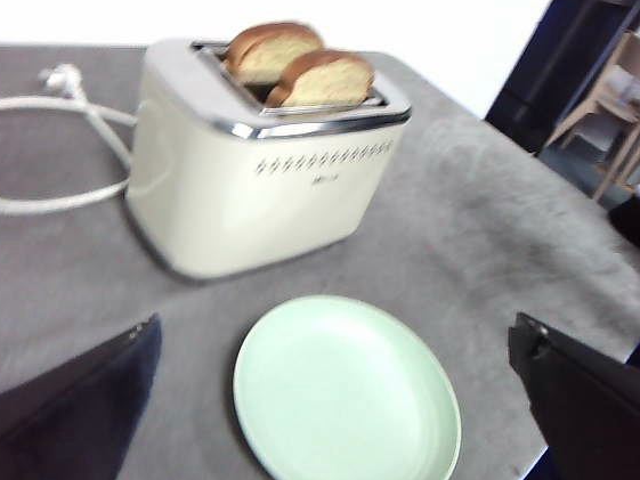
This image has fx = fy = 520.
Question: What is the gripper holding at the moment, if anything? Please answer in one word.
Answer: Nothing

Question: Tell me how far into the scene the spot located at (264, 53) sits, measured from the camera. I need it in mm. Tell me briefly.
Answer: Depth: 447 mm.

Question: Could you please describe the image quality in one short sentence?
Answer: The image is brightly lit but somewhat soft and blurry, with a washed-out white background.

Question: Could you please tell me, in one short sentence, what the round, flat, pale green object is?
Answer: It is a plate.

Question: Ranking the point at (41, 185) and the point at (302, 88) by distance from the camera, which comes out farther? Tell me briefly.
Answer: The point at (41, 185) is the farther one.

